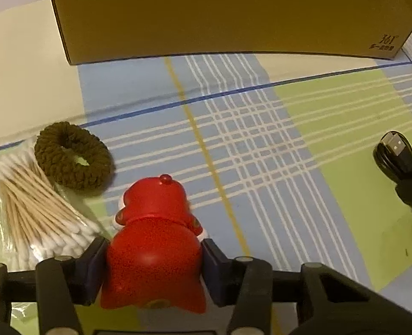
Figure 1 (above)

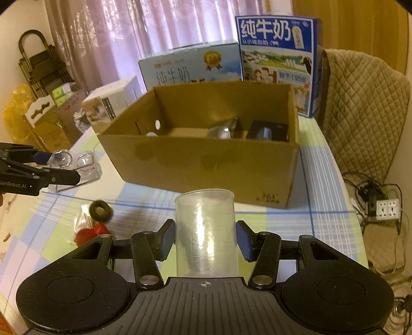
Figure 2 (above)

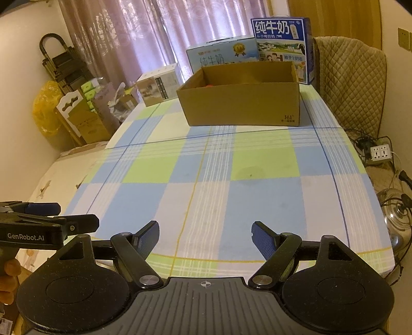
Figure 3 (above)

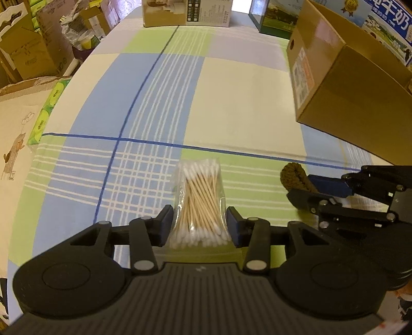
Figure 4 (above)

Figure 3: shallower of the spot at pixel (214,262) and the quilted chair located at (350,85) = The spot at pixel (214,262)
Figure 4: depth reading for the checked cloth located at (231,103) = 0.23 meters
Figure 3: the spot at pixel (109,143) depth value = 0.67 meters
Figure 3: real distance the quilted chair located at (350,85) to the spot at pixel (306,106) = 0.41 meters
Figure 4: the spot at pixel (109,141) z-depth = 0.19 meters
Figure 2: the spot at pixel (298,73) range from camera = 0.39 meters
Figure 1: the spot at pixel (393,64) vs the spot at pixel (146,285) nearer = The spot at pixel (146,285)
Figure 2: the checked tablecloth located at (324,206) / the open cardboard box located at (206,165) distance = 0.21 meters
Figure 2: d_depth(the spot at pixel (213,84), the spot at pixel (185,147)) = 0.13 meters
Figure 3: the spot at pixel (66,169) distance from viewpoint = 1.24 meters
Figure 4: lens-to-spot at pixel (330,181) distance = 0.17 meters
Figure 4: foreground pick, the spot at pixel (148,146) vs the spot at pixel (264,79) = The spot at pixel (148,146)
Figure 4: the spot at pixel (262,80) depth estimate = 0.26 meters
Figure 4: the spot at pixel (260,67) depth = 0.27 meters
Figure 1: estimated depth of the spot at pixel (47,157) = 0.16 meters
